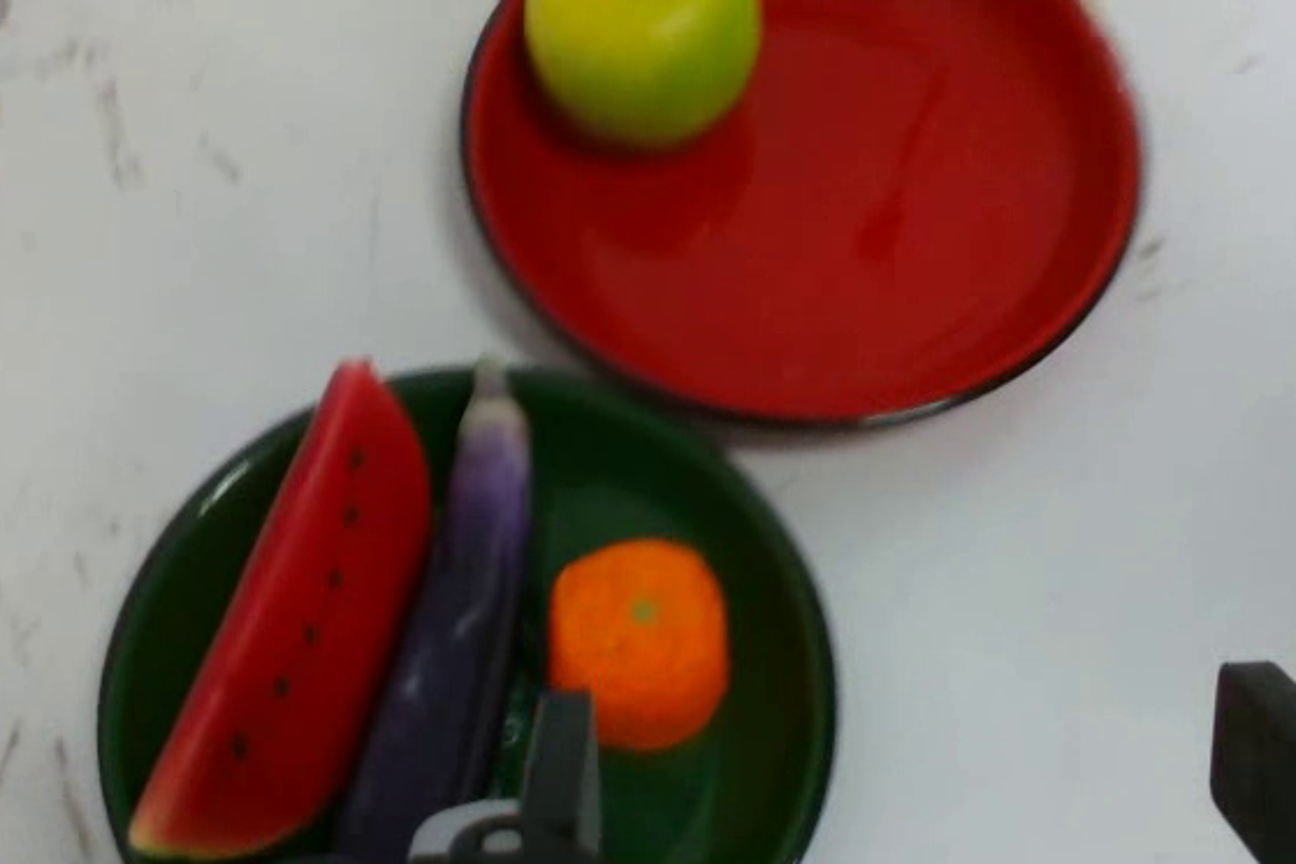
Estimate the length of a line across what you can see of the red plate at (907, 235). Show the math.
True size ≈ 22.4 cm
Opposite edges: (476, 213), (1137, 213)
Size in pixels = 1137 - 476 = 661 px
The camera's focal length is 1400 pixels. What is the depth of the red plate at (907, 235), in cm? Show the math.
Depth = focal length × true size / size in pixels = 1400 × 22.4 / 661 = 47.4 cm
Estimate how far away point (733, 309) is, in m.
0.50
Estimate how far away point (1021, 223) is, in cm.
50.7
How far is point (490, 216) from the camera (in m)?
0.48
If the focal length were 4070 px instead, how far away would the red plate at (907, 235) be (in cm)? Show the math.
Depth = focal length × true size / size in pixels = 4070 × 22.4 / 661 = 137.9 cm
